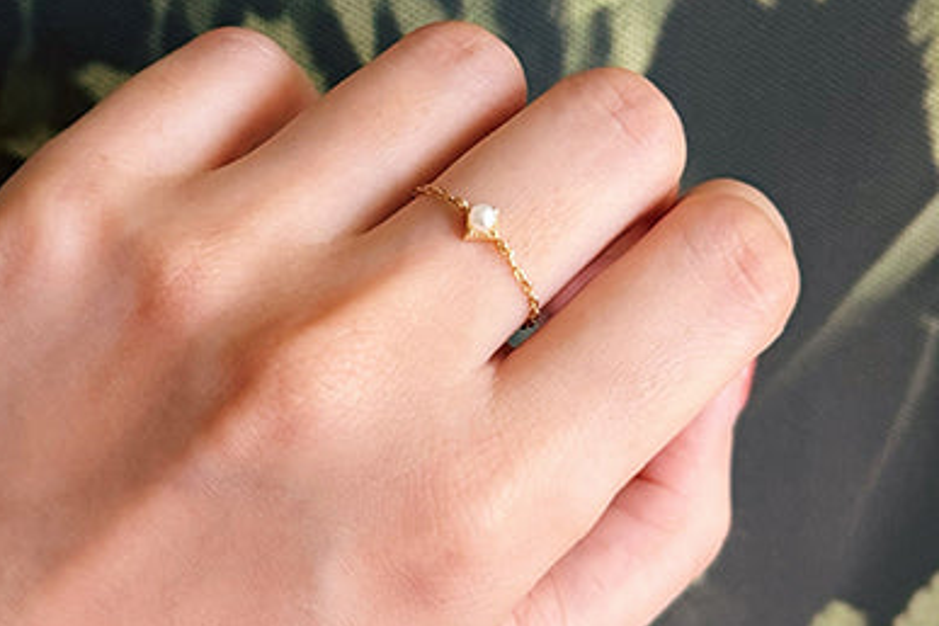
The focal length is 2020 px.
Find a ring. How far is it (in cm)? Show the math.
Position in the image: (493, 236)
Edges: (430, 183), (542, 311)
Size in the image = sqrt((542 - 430)^2 + (311 - 183)^2) = 170 px
Real size ≈ 1.7 cm
Depth = focal length * real size / size in the image = 2020 * 1.7 / 170 = 20.2 cm
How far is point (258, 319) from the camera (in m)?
0.208
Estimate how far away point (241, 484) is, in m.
0.204
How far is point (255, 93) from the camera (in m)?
0.219
